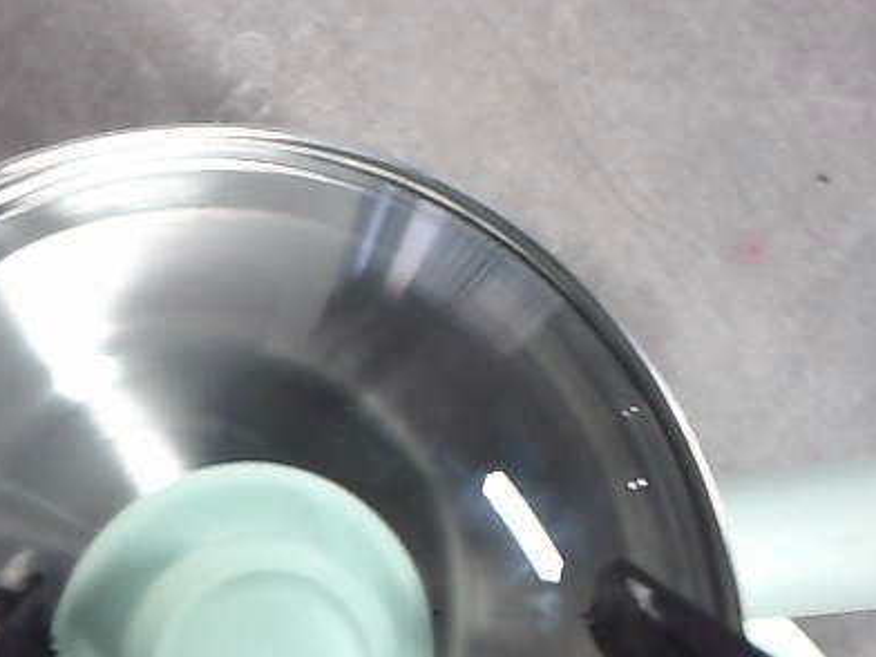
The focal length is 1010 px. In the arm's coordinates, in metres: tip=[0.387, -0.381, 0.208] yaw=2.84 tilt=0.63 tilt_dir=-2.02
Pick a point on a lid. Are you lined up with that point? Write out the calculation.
Lid: pixel (153, 331)
Going straight down, the gripper lands at: (333, 598)
Offset right in the picture ≈ -0.024 m
Offset up in the picture ≈ 0.041 m
Picture right, in the arm's axes = (cos(yaw), sin(yaw)) = (cos(2.84), sin(2.84)) = (-0.955, 0.297)
Picture up, in the arm's axes = (-sin(yaw), cos(yaw)) = (-0.297, -0.955)
Move = offset right * picture right + offset up * picture up = -0.024 * (-0.955, 0.297) + 0.041 * (-0.297, -0.955) = (0.011, -0.046) m
Target = tip + move = (0.387, -0.381) + (0.011, -0.046) = (0.398, -0.427) m
Length of the move = sqrt(0.011^2 + (-0.046)^2) = 0.047 m
Lined up (within 0.02 m)? 0.047 >= 0.02, so no
